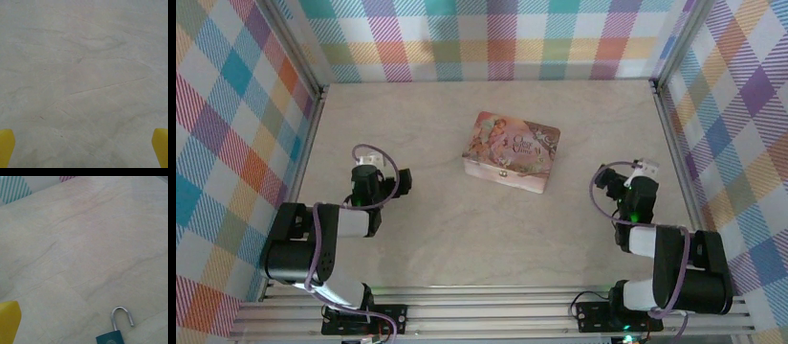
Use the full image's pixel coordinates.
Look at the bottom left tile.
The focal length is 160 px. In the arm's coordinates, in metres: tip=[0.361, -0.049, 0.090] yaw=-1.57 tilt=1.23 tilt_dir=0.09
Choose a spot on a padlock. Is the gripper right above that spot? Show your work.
Padlock: pixel (113, 334)
Going straight down, the gripper lands at: (115, 338)
Gap right in the image ~ -0.002 m
Gap up in the image ~ 0.003 m
Image right, in the arm's axes = (cos(yaw), sin(yaw)) = (cos(-1.57), sin(-1.57)) = (0.001, -1.000)
Image up, in the arm's axes = (-sin(yaw), cos(yaw)) = (1.000, 0.001)
Move = gap right * image right + gap up * image up = -0.002 * (0.001, -1.000) + 0.003 * (1.000, 0.001) = (0.003, 0.002) m
Goal = tip + move = (0.361, -0.049) + (0.003, 0.002) = (0.364, -0.047) m
Length of the move = sqrt(0.003**2 + 0.002**2) = 0.004 m
Lined up (within 0.02 m)? 0.004 < 0.02, so yes
